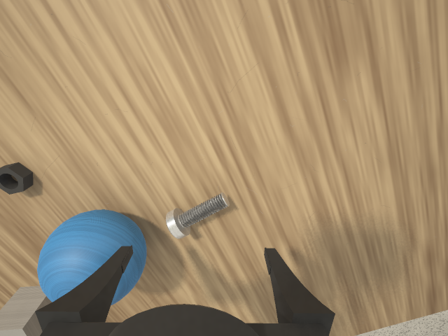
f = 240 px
Measured from the fingertips, the block is 7.0 inches away.
The bolt has a depth from the camera of 7.0 inches.
Seen from the wrist camera, the bolt is offset from the fingertips by 0.3 inches left.
